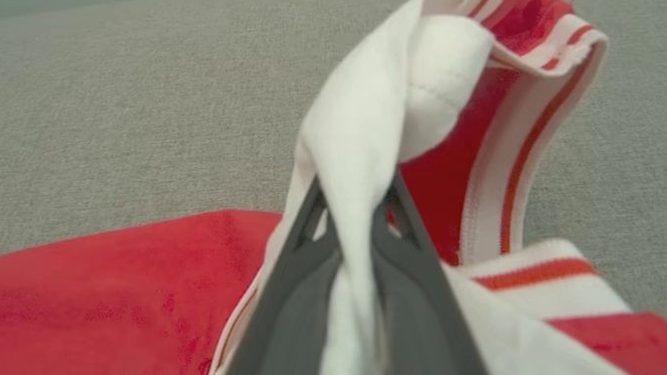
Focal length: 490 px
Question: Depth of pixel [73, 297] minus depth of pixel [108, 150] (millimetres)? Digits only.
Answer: -72

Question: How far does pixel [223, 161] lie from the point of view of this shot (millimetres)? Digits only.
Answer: 266

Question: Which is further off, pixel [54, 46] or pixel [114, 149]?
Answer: pixel [54, 46]

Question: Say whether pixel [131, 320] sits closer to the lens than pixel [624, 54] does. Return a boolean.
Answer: true

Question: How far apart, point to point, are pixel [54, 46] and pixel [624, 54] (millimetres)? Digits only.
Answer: 395

